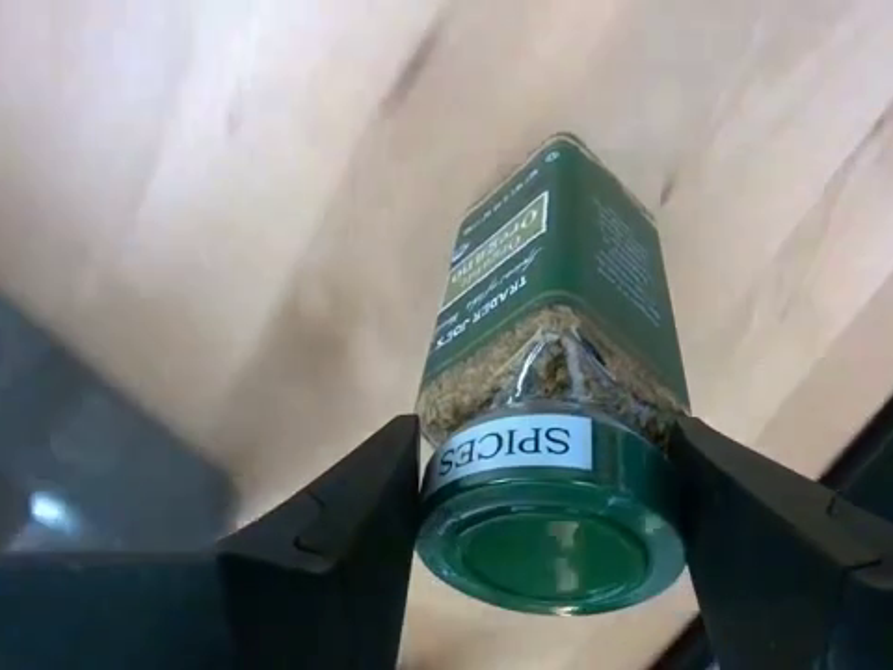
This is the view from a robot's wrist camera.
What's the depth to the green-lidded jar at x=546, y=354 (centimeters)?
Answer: 10 cm
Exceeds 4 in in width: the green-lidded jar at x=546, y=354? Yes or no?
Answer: no
